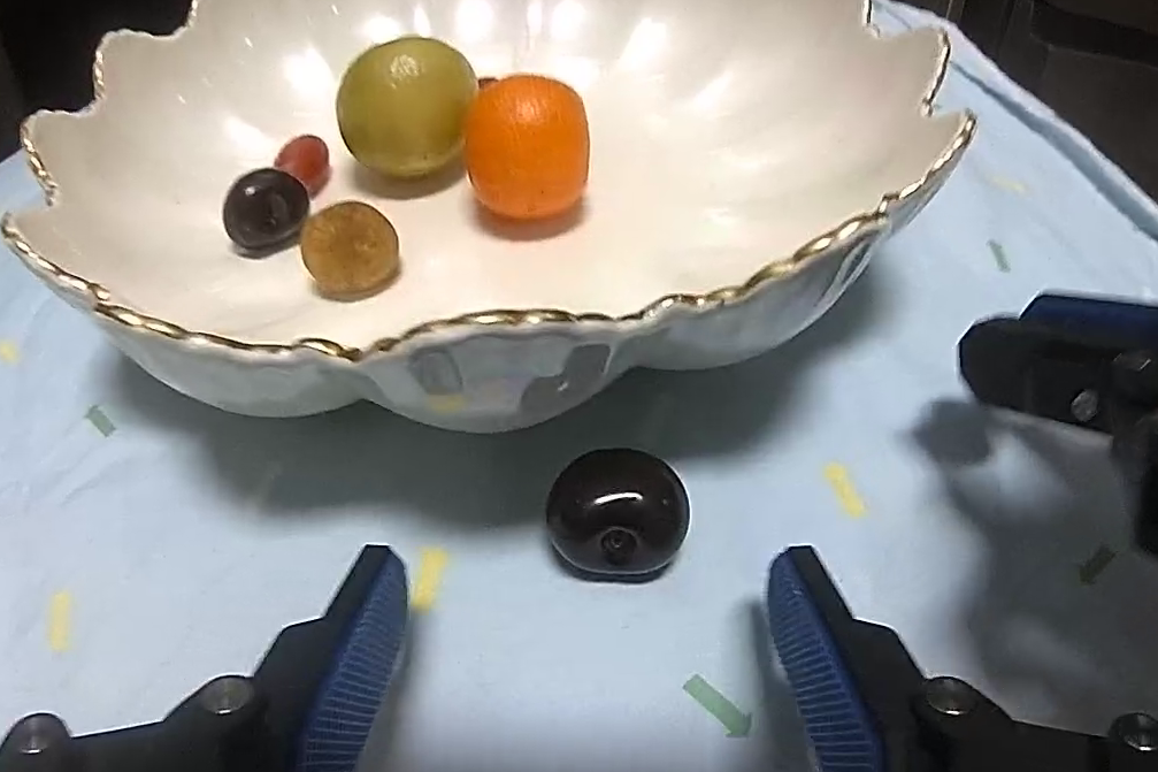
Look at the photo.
the orange at (527, 125) width across (inches): 1.3
the white scalloped bowl at (764, 136) distance from the green fruit at (406, 94) (inches): 4.7
which farther the orange at (527, 125) vs the white scalloped bowl at (764, 136): white scalloped bowl
